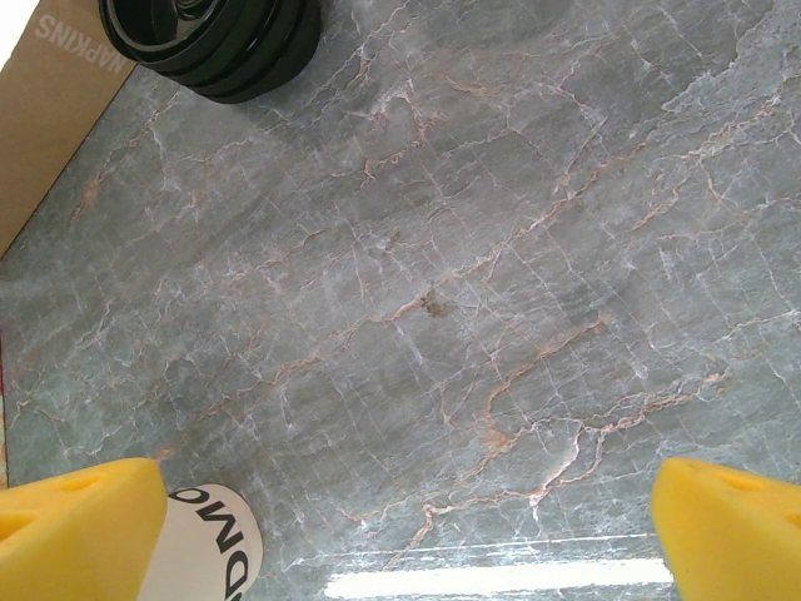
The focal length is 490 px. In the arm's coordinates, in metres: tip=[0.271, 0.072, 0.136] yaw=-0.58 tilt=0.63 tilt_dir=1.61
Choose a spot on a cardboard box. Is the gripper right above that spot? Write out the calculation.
Cardboard box: at (63, 75)
Going straight down, the gripper lands at: (520, 391)
Gap right in the image ≈ -0.241 m
Gap up in the image ≈ 0.167 m
Image right, in the arm's axes = (cos(yaw), sin(yaw)) = (cos(-0.58), sin(-0.58)) = (0.836, -0.548)
Image up, in the arm's axes = (-sin(yaw), cos(yaw)) = (0.548, 0.836)
Move = gap right * image right + gap up * image up = -0.241 * (0.836, -0.548) + 0.167 * (0.548, 0.836) = (-0.110, 0.272) m
New position = tip + move = (0.271, 0.072) + (-0.110, 0.272) = (0.161, 0.344) m
Distance to move = sqrt((-0.110)^2 + 0.272^2) = 0.293 m
Lined up (within 0.02 m)? 0.293 >= 0.02, so no
